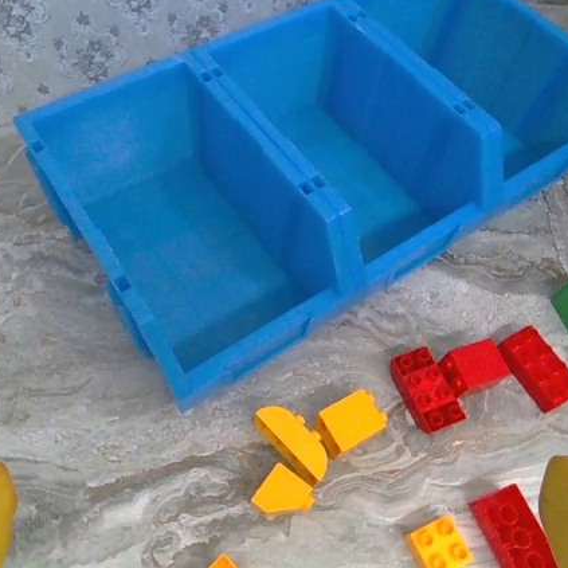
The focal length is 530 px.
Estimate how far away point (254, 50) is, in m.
0.462
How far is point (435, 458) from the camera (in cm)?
39.5
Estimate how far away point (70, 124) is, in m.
0.408
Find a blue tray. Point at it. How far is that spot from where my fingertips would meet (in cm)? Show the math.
Where the fingertips would meet: at (274, 489), depth ≈ 9.3 cm
Blue tray: at (328, 223), depth ≈ 35.9 cm
Ahead = object depth - fingertip depth = 35.9 - 9.3 = 26.6 cm
Right of the fingertips ≈ 4.0 cm
Down from the fingertips ≈ -8.1 cm
Straight-line distance = √(ahead² + right² + down²) = √(26.6² + 4.0² + (-8.1)²) = 28.1 cm
